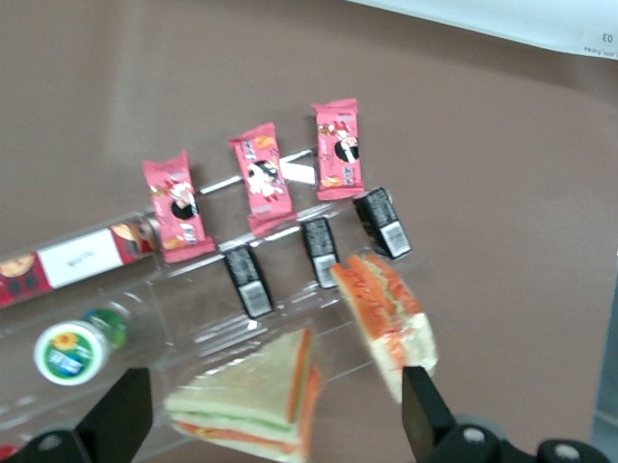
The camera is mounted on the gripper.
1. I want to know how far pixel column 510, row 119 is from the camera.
606 mm
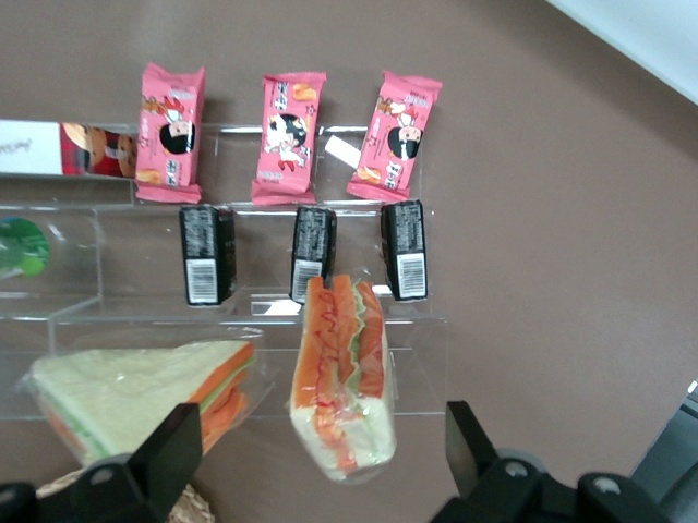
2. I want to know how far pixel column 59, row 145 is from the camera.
322 mm
